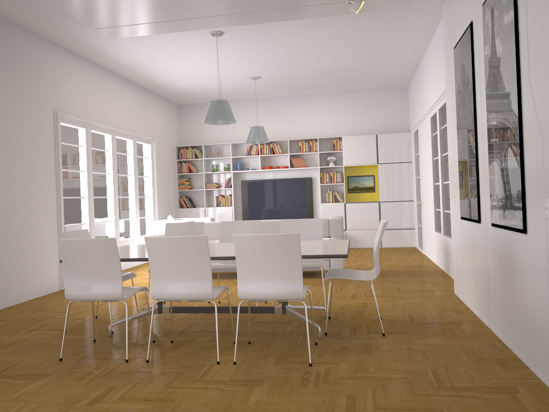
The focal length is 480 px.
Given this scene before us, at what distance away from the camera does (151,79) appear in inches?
352

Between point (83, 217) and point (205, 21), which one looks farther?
point (83, 217)

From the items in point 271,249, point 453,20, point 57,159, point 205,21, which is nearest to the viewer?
point 271,249

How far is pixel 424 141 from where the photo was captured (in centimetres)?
847

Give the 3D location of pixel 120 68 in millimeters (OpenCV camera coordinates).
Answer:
(-2646, -2189, 8159)

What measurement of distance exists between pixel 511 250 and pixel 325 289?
2890 millimetres

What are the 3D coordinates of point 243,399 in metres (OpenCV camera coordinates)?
(-0.18, 1.19, 2.78)

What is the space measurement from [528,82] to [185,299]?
8.82 feet

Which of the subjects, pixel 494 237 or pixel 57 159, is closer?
pixel 494 237

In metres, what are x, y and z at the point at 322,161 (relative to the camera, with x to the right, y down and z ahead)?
(1.09, -0.79, 10.85)

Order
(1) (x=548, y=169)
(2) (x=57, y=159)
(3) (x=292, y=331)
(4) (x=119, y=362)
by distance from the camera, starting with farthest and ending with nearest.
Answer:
1. (2) (x=57, y=159)
2. (3) (x=292, y=331)
3. (4) (x=119, y=362)
4. (1) (x=548, y=169)

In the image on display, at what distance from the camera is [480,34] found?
3.93m

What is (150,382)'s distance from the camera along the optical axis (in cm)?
309

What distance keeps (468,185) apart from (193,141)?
8.02m

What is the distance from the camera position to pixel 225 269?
4924mm

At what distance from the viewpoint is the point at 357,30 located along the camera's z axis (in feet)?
22.1

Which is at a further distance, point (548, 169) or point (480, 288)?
point (480, 288)

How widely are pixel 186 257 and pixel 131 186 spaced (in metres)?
5.99

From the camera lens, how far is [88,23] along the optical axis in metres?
5.63

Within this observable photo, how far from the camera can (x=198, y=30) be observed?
6.49m

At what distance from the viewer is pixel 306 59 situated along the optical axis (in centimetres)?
805

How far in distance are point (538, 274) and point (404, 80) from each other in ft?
24.9

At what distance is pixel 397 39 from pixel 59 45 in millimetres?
4981
